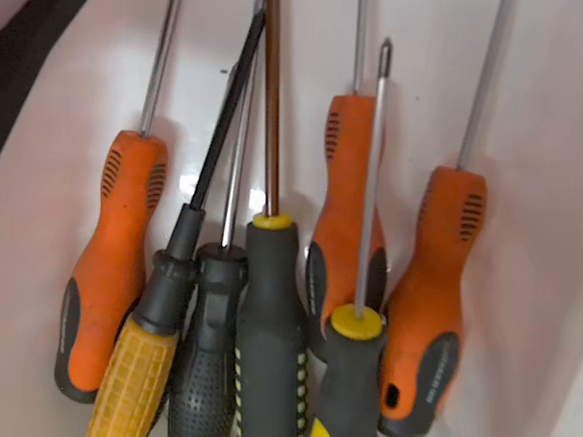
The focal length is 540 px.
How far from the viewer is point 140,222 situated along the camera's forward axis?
19.6 cm

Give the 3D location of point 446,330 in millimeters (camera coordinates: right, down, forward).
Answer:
(46, 32, 176)

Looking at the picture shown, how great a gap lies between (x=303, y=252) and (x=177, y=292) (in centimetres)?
5.4

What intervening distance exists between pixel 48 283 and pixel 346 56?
14.7cm

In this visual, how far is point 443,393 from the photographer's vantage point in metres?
0.183

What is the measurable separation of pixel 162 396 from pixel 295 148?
10.3cm

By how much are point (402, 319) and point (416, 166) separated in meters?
0.062

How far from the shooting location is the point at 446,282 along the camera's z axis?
0.588ft

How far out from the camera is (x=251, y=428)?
190 mm

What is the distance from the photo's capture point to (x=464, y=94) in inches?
8.39

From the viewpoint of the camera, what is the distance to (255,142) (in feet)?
0.698

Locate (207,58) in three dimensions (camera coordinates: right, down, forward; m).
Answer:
(-0.036, -0.062, 0.217)

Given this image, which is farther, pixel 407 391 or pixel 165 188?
pixel 165 188

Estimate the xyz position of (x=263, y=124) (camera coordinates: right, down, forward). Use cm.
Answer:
(-1.2, -3.5, 21.1)

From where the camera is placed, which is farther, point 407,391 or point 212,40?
point 212,40

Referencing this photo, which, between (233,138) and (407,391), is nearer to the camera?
(407,391)

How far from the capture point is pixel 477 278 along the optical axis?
0.694ft

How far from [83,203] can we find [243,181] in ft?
0.219

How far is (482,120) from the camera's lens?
8.35 inches

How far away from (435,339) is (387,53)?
0.336 feet

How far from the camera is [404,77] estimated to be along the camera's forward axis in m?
0.216
